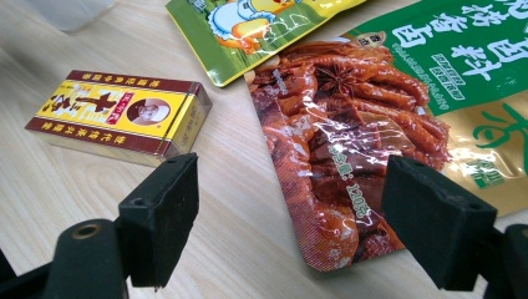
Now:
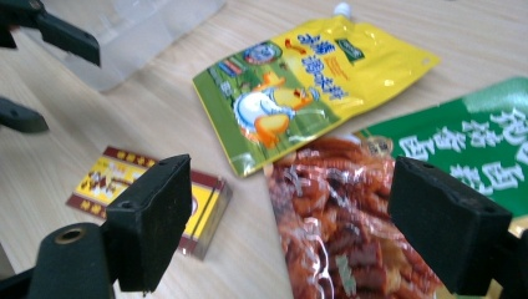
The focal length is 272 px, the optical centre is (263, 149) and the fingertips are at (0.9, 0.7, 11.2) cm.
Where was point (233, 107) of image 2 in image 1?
[208, 19]
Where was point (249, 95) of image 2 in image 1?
[225, 5]
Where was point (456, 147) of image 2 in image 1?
[456, 28]
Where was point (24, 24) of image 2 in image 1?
out of view
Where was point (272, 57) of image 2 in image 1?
out of view
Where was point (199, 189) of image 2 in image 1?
[172, 95]
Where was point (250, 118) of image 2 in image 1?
[227, 27]
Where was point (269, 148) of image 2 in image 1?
[249, 54]
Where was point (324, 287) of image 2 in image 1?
[317, 177]
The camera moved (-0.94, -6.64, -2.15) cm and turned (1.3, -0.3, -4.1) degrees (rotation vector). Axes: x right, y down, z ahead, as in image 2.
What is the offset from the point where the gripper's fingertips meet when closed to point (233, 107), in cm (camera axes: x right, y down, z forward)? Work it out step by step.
Same point in image 1: (208, 19)
Lens distortion: small
Corrected for the turn = (208, 19) rotated by (-1.3, 0.3, 4.1) degrees = (219, 23)
Parallax in y = 23 - 107 = -84 px
Pixels from centre = 23 - 149 = -126 px
Depth = (focal length × move down - pixels from centre × move ahead) / parallax = (272 × (-6.64) - (-126) × (-2.15)) / (-84) = (-1806.08 - 270.9) / (-84) = -2076.98 / (-84) = 24.7 cm
Right of the camera = (x - centre x) × depth / focal length = (233 - 263) × 24.7 / 272 = -2.7 cm
Down from the camera = (y - centre y) × depth / focal length = (107 - 149) × 24.7 / 272 = -3.8 cm
Offset = (right, down, depth) - fingertips = (-2.7, -3.8, 24.7) - (0.9, 0.7, 11.2) = (-3.6, -4.5, 13.5) cm
Would closing now pinch that exact spot? no
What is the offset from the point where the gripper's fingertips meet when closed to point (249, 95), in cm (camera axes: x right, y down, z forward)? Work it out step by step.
Same point in image 1: (225, 5)
Lens distortion: small
Corrected for the turn = (225, 5) rotated by (-1.3, 0.3, 4.1) degrees = (237, 11)
Parallax in y = 11 - 95 = -84 px
Pixels from centre = 11 - 149 = -138 px
Depth = (focal length × move down - pixels from centre × move ahead) / parallax = (272 × (-6.64) - (-138) × (-2.15)) / (-84) = (-1806.08 - 296.7) / (-84) = -2102.78 / (-84) = 25.0 cm
Right of the camera = (x - centre x) × depth / focal length = (249 - 263) × 25.0 / 272 = -1.3 cm
Down from the camera = (y - centre y) × depth / focal length = (95 - 149) × 25.0 / 272 = -5.0 cm
Offset = (right, down, depth) - fingertips = (-1.3, -5.0, 25.0) - (0.9, 0.7, 11.2) = (-2.2, -5.7, 13.8) cm
Would closing now pinch that exact spot? no
